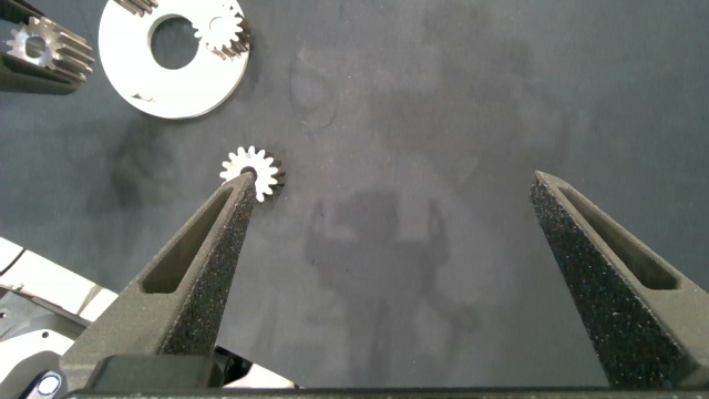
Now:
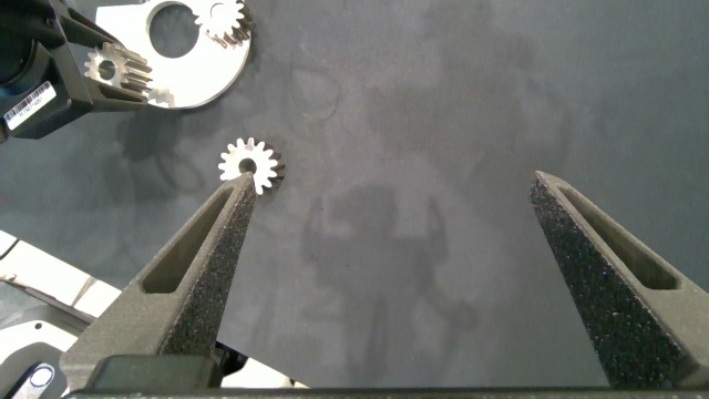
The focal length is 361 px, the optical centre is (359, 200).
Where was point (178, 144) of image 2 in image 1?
[179, 154]
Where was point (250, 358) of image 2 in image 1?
[255, 364]
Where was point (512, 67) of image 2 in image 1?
[507, 71]
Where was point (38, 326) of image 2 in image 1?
[45, 335]
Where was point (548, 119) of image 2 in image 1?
[544, 122]
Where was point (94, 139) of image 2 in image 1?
[98, 150]
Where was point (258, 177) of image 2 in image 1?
[259, 185]
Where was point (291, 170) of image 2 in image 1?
[292, 177]
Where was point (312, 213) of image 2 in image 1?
[313, 219]
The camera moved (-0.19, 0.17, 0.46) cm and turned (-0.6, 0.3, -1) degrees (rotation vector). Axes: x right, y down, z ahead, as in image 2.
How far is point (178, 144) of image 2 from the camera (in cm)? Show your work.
Match in image 1: (179, 154)
Lens distortion: small
With the camera's turn undone = (179, 154) rotated by (0.6, -0.3, 1) degrees = (177, 147)
Disparity in y = 147 - 144 = 3 px, too small to triangulate
Depth by eye ≈ 33.5 cm
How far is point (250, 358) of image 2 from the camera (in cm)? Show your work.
Match in image 1: (255, 364)
Lens distortion: small
With the camera's turn undone = (255, 364) rotated by (0.6, -0.3, 1) degrees = (251, 358)
Disparity in x = 251 - 250 = 1 px, too small to triangulate
Depth by eye ≈ 34.4 cm
